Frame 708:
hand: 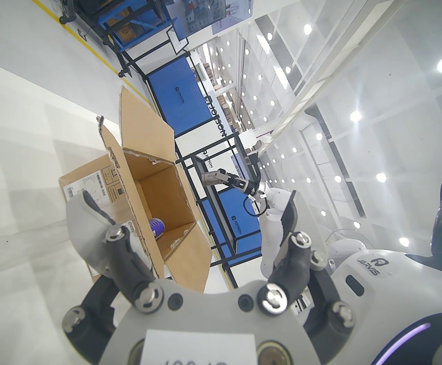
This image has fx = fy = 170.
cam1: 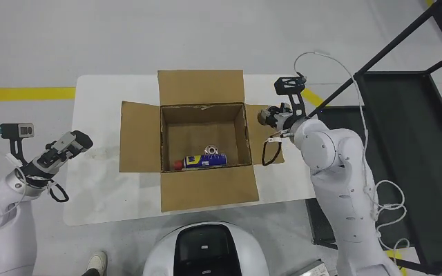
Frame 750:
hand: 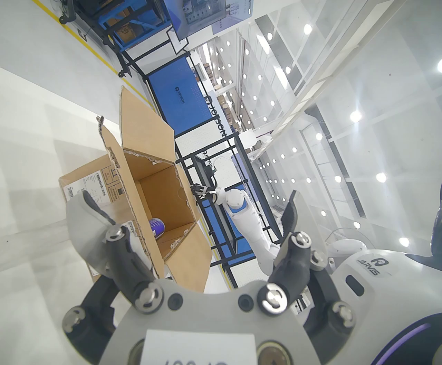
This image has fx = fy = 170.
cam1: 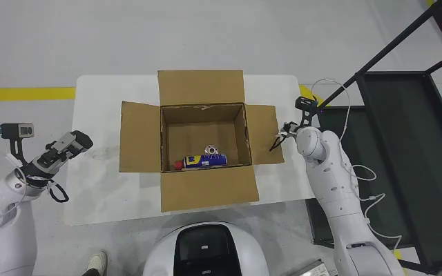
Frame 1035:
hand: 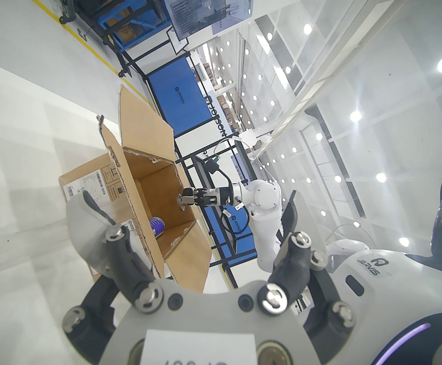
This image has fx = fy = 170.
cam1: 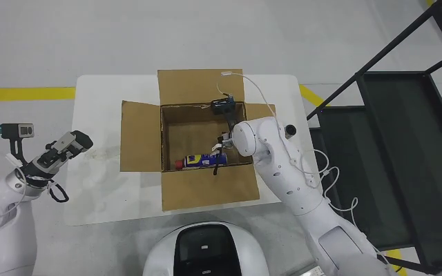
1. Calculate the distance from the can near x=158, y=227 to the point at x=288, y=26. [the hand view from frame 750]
539 cm.
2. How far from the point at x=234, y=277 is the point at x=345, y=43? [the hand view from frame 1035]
494 cm.
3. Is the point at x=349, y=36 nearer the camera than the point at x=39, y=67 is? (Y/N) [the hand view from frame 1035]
N.
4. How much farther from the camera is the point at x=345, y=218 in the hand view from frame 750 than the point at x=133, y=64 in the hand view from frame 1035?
188 cm.
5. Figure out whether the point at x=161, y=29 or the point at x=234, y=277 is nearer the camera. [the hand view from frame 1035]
The point at x=161, y=29.
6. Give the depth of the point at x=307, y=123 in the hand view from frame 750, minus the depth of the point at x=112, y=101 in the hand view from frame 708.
288 cm.
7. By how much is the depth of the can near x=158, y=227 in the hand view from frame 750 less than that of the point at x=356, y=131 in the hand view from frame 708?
328 cm.
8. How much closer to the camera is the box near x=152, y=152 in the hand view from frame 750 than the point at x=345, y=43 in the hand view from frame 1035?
236 cm.
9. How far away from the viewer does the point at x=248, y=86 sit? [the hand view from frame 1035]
545 cm.
